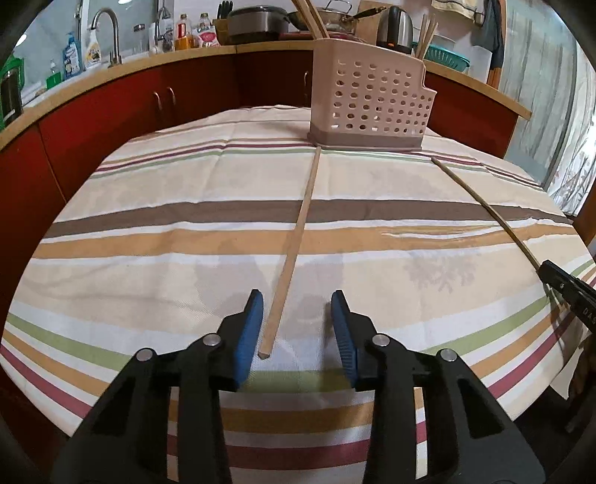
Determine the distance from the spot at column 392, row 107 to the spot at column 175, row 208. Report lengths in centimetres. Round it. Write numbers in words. twenty-eight centimetres
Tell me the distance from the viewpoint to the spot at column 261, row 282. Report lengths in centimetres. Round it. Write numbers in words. fourteen centimetres
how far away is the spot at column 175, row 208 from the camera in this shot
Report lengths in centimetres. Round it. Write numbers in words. nineteen centimetres
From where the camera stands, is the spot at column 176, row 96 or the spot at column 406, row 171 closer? the spot at column 406, row 171
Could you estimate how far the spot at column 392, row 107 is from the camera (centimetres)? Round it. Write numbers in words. twenty-five centimetres
